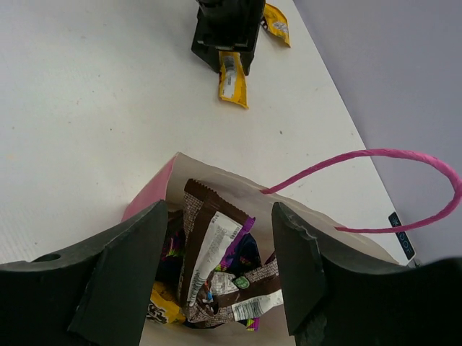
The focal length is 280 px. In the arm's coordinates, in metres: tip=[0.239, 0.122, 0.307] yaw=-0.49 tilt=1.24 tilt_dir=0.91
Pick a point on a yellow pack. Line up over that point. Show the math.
Yellow pack: at (162, 311)
Spot straight below the gripper: (133, 244)
Offset right in the picture ≈ 0.007 m
Offset up in the picture ≈ -0.066 m
Picture right, in the arm's axes = (cos(yaw), sin(yaw)) = (cos(-0.49), sin(-0.49)) = (0.882, -0.471)
Picture up, in the arm's axes = (-sin(yaw), cos(yaw)) = (0.471, 0.882)
Move = offset right × picture right + offset up × picture up = 0.007 × (0.882, -0.471) + (-0.066) × (0.471, 0.882) = (-0.025, -0.062) m
New position = tip + move = (0.239, 0.122) + (-0.025, -0.062) = (0.214, 0.060) m
Distance to move = √((-0.025)² + (-0.062)²) = 0.067 m
Lined up already (within 0.02 m)? 0.067 ≥ 0.02, so no
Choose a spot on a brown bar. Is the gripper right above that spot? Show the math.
Brown bar: at (209, 252)
Spot straight below the gripper: (133, 244)
Offset right in the picture ≈ 0.026 m
Offset up in the picture ≈ -0.018 m
Picture right, in the arm's axes = (cos(yaw), sin(yaw)) = (cos(-0.49), sin(-0.49)) = (0.882, -0.471)
Picture up, in the arm's axes = (-sin(yaw), cos(yaw)) = (0.471, 0.882)
Move = offset right × picture right + offset up × picture up = 0.026 × (0.882, -0.471) + (-0.018) × (0.471, 0.882) = (0.014, -0.028) m
New position = tip + move = (0.239, 0.122) + (0.014, -0.028) = (0.253, 0.094) m
Distance to move = √(0.014² + (-0.028)²) = 0.031 m
Lined up (within 0.02 m)? 0.031 ≥ 0.02, so no
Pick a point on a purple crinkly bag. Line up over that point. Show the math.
Purple crinkly bag: at (244, 254)
Spot straight below the gripper: (133, 244)
Offset right in the picture ≈ 0.083 m
Offset up in the picture ≈ -0.016 m
Picture right, in the arm's axes = (cos(yaw), sin(yaw)) = (cos(-0.49), sin(-0.49)) = (0.882, -0.471)
Picture up, in the arm's axes = (-sin(yaw), cos(yaw)) = (0.471, 0.882)
Move = offset right × picture right + offset up × picture up = 0.083 × (0.882, -0.471) + (-0.016) × (0.471, 0.882) = (0.066, -0.053) m
New position = tip + move = (0.239, 0.122) + (0.066, -0.053) = (0.305, 0.069) m
Distance to move = √(0.066² + (-0.053)²) = 0.085 m
Lined up already (within 0.02 m)? 0.085 ≥ 0.02, so no
